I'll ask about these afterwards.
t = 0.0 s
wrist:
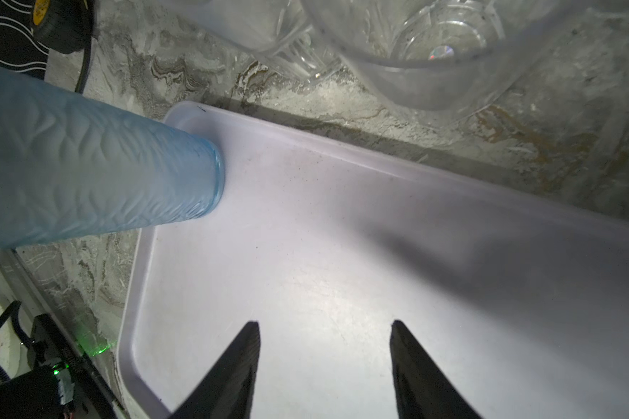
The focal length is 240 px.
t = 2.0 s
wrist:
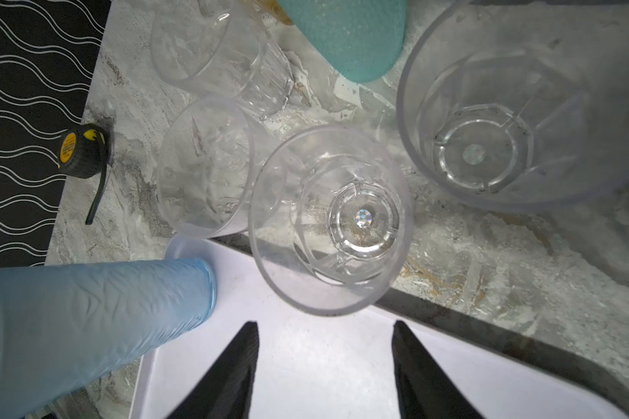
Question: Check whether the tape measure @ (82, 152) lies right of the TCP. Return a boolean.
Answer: False

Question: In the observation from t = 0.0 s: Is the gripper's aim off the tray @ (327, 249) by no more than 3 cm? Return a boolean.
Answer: True

